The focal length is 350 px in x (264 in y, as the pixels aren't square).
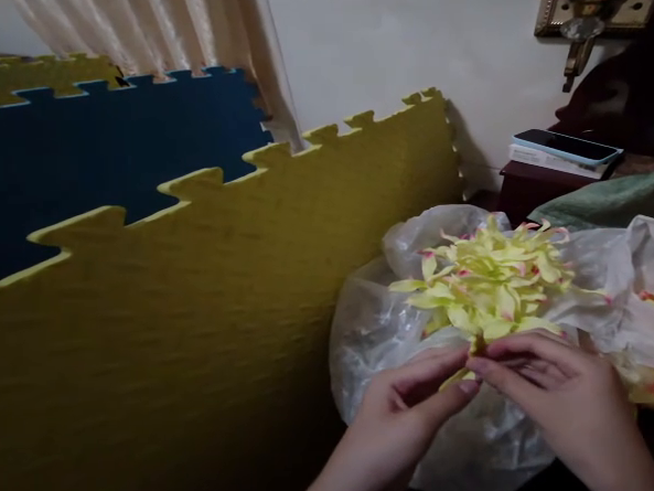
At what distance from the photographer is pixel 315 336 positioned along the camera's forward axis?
45.5cm

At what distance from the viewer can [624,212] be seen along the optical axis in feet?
1.244

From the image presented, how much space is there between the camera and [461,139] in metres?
0.659

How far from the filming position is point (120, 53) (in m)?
1.160

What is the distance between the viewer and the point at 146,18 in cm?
89.4

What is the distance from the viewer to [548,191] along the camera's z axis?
1.692 ft

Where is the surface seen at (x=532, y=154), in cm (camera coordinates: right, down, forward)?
(32.5, -19.0, 47.5)

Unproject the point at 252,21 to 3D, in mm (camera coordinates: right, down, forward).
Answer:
(-179, -697, 779)

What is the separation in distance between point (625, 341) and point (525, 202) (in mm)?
324

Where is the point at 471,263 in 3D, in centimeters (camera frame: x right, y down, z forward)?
(15.1, 2.6, 34.6)

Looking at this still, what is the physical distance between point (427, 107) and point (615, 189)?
35.6 cm

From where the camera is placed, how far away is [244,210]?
0.341 meters

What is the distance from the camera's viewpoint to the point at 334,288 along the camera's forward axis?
1.508ft

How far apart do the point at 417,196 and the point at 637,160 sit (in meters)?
0.357

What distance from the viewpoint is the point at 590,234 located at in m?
0.396

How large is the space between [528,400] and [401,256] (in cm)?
25.1

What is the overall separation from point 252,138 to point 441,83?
1.806 feet

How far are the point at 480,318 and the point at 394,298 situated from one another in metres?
0.102
